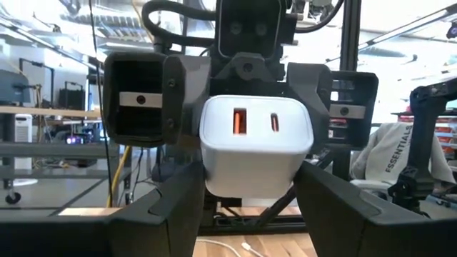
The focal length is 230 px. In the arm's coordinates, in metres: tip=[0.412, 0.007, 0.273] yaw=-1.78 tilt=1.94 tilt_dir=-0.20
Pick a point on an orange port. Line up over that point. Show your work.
Orange port: at (240, 122)
Going straight down, the gripper lands at: (251, 188)
Gap right in the image ≈ -0.006 m
Gap up in the image ≈ -0.021 m (as if seen from straight overhead; perspective puts the point's pixel above the landing spot)
Image right, in the arm's axes = (cos(yaw), sin(yaw)) = (cos(-1.78), sin(-1.78)) = (-0.208, -0.978)
Image up, in the arm's axes = (-sin(yaw), cos(yaw)) = (0.978, -0.208)
Move = gap right × image right + gap up × image up = -0.006 × (-0.208, -0.978) + (-0.021) × (0.978, -0.208) = (-0.019, 0.010) m
New position = tip + move = (0.412, 0.007) + (-0.019, 0.010) = (0.393, 0.017) m
Length of the move = √((-0.019)² + 0.010²) = 0.021 m
Lined up already (within 0.02 m)? 0.021 ≥ 0.02, so no
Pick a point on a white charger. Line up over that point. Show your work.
White charger: at (255, 146)
Going straight down, the gripper lands at: (251, 188)
Gap right in the image ≈ 0.000 m
Gap up in the image ≈ -0.028 m (as if seen from straight overhead; perspective puts the point's pixel above the landing spot)
Image right, in the arm's axes = (cos(yaw), sin(yaw)) = (cos(-1.78), sin(-1.78)) = (-0.208, -0.978)
Image up, in the arm's axes = (-sin(yaw), cos(yaw)) = (0.978, -0.208)
Move = gap right × image right + gap up × image up = 0.000 × (-0.208, -0.978) + (-0.028) × (0.978, -0.208) = (-0.027, 0.006) m
New position = tip + move = (0.412, 0.007) + (-0.027, 0.006) = (0.385, 0.013) m
Length of the move = √((-0.027)² + 0.006²) = 0.028 m
Lined up already (within 0.02 m)? 0.028 ≥ 0.02, so no
